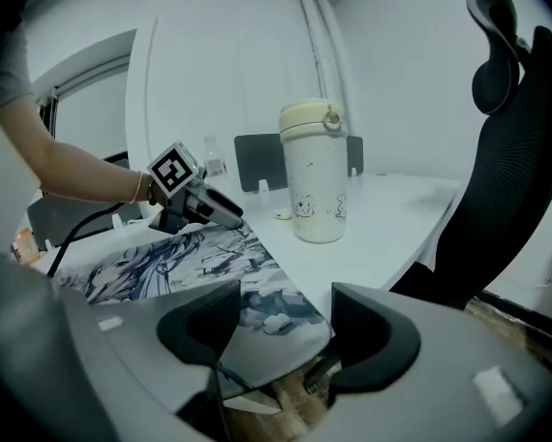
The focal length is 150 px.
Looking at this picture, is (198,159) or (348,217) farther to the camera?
(198,159)

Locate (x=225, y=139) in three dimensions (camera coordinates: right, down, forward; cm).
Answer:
(-24.1, -37.9, 60.6)

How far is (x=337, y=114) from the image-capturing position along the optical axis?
12.5 centimetres

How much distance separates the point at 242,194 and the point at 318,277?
0.643 metres

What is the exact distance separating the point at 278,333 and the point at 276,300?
30 mm

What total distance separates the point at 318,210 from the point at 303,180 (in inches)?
1.57

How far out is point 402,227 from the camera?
0.616ft

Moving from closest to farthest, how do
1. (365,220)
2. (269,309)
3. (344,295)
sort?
(344,295) < (269,309) < (365,220)

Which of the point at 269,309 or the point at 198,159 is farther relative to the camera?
the point at 198,159

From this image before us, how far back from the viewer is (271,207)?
395mm

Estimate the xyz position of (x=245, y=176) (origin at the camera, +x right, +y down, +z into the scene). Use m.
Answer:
(-0.128, -0.183, 0.585)

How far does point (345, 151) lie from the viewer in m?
0.151

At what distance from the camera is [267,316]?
10.3 centimetres

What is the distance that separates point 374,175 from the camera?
718mm

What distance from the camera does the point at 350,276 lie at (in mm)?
128

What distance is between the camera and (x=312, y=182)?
6.25 inches

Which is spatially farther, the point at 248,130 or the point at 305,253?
the point at 248,130

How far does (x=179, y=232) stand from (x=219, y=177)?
6.75 inches

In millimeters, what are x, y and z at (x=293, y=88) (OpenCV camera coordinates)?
(95, -762, 652)

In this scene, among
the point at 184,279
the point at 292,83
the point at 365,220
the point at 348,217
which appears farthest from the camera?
the point at 292,83

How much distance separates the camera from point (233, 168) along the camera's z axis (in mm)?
664

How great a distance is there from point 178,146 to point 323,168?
0.706ft

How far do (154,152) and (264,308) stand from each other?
732mm
